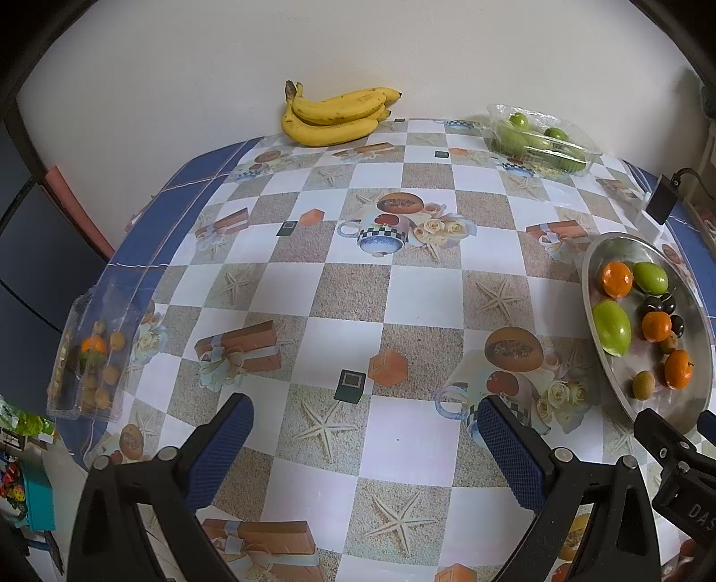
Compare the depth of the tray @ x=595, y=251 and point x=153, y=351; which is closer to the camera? The tray @ x=595, y=251
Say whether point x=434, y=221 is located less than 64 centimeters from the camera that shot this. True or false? True
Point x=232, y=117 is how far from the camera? About 45.2 centimeters
